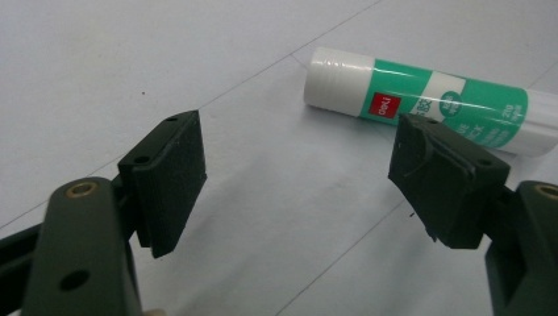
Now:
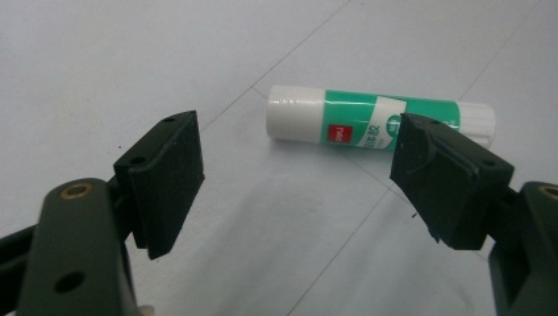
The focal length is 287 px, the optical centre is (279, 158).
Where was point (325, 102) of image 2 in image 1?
[374, 70]
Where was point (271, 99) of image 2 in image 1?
[314, 60]
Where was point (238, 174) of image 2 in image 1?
[265, 138]
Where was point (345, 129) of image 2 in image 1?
[392, 101]
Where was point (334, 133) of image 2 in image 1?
[379, 104]
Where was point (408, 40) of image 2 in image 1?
[465, 30]
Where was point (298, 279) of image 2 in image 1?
[315, 257]
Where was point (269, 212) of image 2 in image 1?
[292, 181]
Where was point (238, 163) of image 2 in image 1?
[266, 127]
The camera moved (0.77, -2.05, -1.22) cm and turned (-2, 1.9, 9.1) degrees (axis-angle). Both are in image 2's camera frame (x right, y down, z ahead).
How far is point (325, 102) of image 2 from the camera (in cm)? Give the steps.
Match in image 1: (374, 70)
Lens distortion: small
With the camera's turn undone = (374, 70) rotated by (2, -1.9, -9.1) degrees = (349, 47)
Shift in y = 47 - 102 = -55 px
Pixels from centre = 47 - 158 = -111 px
Depth = (focal length · move down - pixels from centre · move ahead) / shift = (287 · (-2.05) - (-111) · (-1.22)) / (-55) = (-588.35 - 135.42) / (-55) = -723.77 / (-55) = 13.2 cm
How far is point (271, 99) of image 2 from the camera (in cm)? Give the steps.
Match in image 1: (314, 60)
Lens distortion: small
With the camera's turn undone = (314, 60) rotated by (2, -1.9, -9.1) degrees = (288, 45)
Shift in y = 45 - 99 = -54 px
Pixels from centre = 45 - 158 = -113 px
Depth = (focal length · move down - pixels from centre · move ahead) / shift = (287 · (-2.05) - (-113) · (-1.22)) / (-54) = (-588.35 - 137.86) / (-54) = -726.21 / (-54) = 13.4 cm
